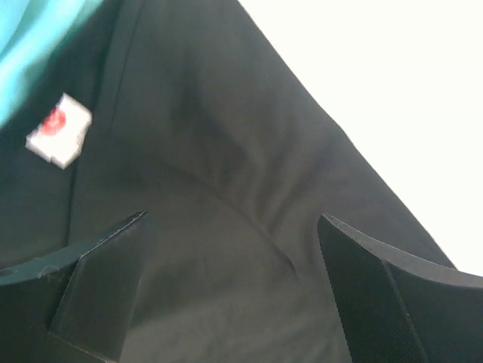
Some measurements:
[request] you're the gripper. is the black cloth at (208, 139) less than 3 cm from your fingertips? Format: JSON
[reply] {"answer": false}
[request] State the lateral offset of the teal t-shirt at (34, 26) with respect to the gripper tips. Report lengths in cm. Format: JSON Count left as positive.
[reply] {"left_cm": 7.7}
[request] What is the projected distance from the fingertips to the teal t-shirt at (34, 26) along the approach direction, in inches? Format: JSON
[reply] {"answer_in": 1.5}
